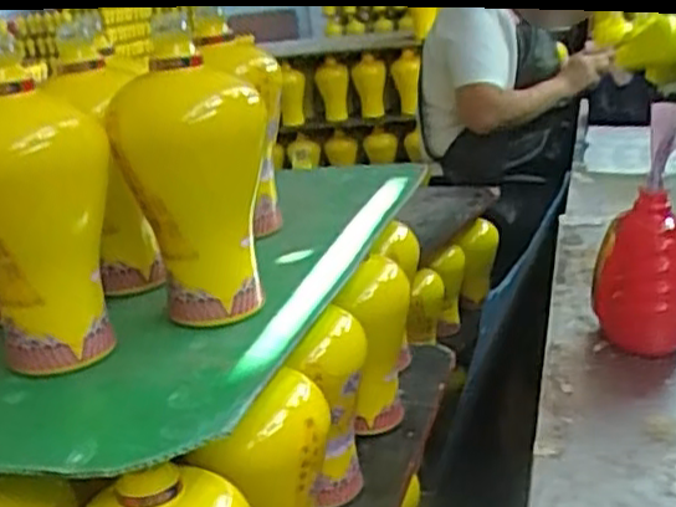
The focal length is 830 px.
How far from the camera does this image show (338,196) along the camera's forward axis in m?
0.767

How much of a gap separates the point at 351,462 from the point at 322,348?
0.392ft

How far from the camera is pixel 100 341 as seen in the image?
526 mm

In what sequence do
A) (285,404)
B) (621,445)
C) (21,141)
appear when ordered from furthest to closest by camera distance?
(621,445), (285,404), (21,141)

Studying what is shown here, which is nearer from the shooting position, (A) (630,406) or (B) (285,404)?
(B) (285,404)

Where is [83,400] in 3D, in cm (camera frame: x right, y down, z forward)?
(-14.9, 8.6, 48.2)

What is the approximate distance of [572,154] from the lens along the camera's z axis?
4.460ft

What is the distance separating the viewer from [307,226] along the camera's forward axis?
0.722m

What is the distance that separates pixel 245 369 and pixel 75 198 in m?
0.147

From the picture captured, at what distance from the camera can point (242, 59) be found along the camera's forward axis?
53.3 centimetres

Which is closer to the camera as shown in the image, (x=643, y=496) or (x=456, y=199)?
(x=643, y=496)

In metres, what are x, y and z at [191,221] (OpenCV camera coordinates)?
(-0.099, -0.021, 0.558)

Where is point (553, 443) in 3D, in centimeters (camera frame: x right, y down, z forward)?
(16.9, 14.9, 65.2)

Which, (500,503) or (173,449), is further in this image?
(500,503)

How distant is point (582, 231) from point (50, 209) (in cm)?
72.9

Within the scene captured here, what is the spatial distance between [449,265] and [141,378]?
0.836 m

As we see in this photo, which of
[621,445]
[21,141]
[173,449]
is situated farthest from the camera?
[621,445]

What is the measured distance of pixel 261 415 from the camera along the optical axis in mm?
561

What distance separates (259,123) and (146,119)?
84mm

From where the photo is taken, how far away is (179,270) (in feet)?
1.822

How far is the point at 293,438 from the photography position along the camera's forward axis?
0.562 meters

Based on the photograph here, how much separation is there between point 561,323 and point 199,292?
0.440m

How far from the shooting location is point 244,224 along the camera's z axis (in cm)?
53.7
